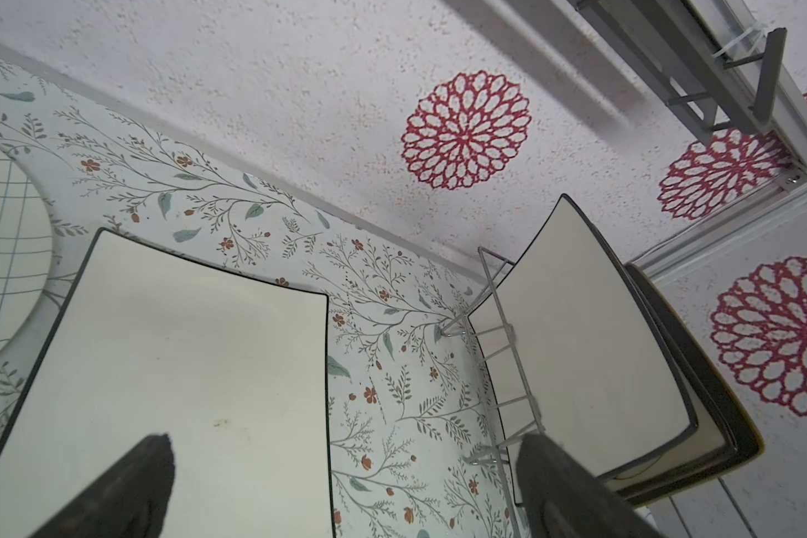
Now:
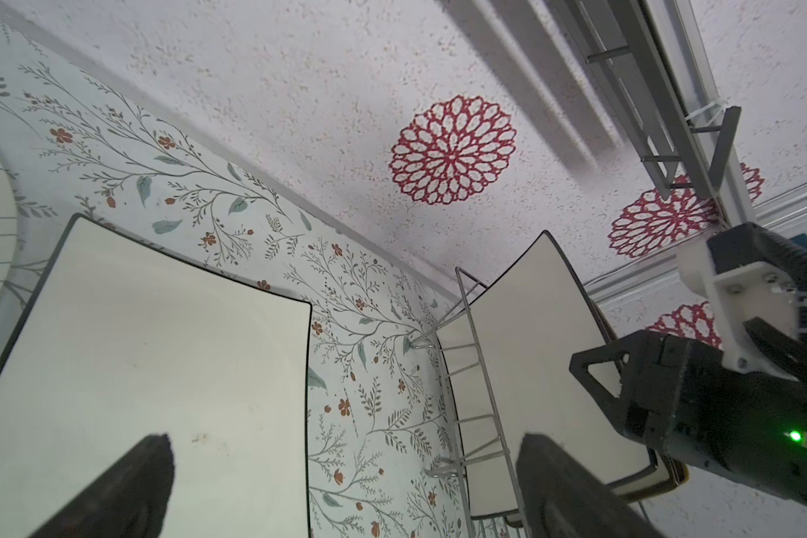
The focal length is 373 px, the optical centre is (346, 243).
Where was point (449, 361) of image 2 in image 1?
[484, 346]
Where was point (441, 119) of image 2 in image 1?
[446, 100]
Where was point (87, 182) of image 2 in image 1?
[113, 202]
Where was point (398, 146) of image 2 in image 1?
[407, 135]
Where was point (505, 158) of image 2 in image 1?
[523, 130]
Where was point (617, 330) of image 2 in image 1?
[678, 301]
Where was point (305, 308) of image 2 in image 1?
[320, 299]
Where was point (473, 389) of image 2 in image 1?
[506, 372]
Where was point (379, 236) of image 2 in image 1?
[404, 229]
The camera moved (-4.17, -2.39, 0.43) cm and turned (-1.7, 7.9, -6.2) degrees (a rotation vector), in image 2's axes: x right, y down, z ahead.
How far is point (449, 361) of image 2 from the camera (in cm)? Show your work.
Same point in image 1: (484, 346)
Lens distortion: small
With the camera's turn undone = (484, 346) rotated by (1.7, -7.9, 6.2) degrees = (417, 341)
Disparity in x = 417 - 449 = -32 px
Pixels from centre = 417 - 346 = 71 px
Depth = (focal length * move right - pixels from centre * move ahead) / disparity = (373 * (-4.17) - 71 * 0.43) / (-32) = (-1555.41 - 30.53) / (-32) = -1585.94 / (-32) = 49.6 cm
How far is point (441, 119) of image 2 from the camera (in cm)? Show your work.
Same point in image 1: (446, 100)
Lens distortion: small, but non-square pixels can throw off triangulation
Depth ≈ 47.6 cm
